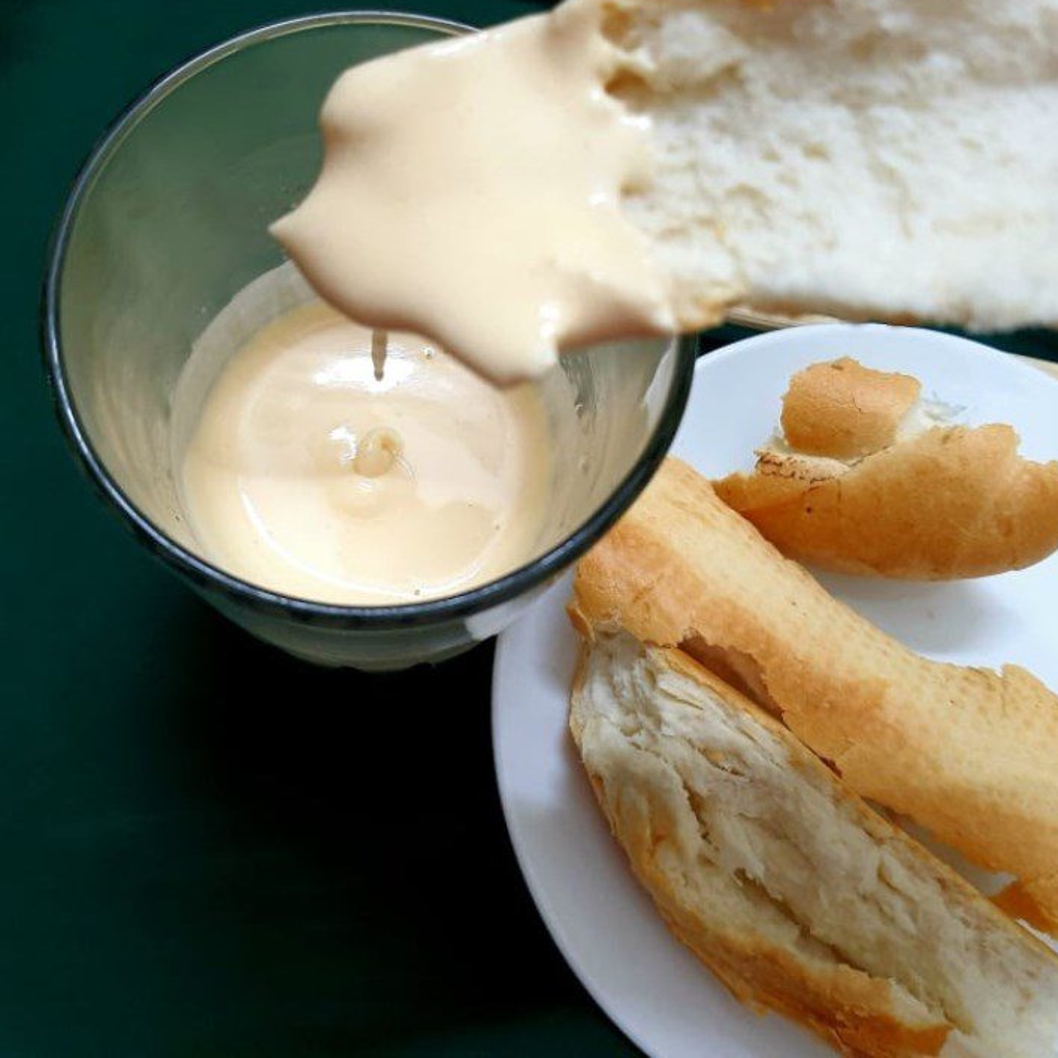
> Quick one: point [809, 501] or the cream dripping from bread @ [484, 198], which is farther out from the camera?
I'd go with point [809, 501].
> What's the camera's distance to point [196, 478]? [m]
Close to 0.303 m.
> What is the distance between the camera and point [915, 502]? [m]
It's about 0.316 m away.
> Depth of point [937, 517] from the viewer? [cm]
31.5 cm from the camera.
